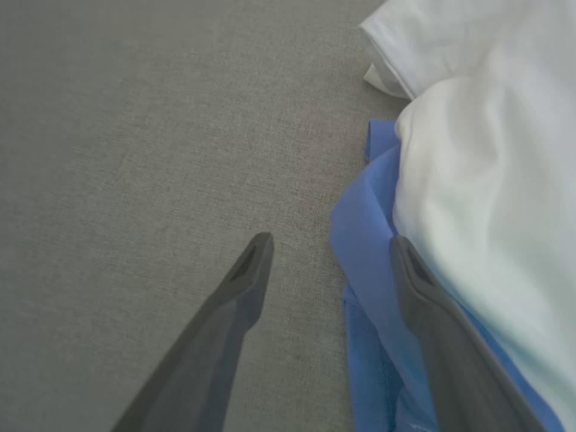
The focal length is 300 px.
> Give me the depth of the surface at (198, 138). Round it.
8 in
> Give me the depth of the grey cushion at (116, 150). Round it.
8 in
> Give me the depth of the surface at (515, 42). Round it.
5 in
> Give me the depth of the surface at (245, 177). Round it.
7 in
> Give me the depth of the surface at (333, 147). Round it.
7 in
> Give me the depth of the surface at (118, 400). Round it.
6 in
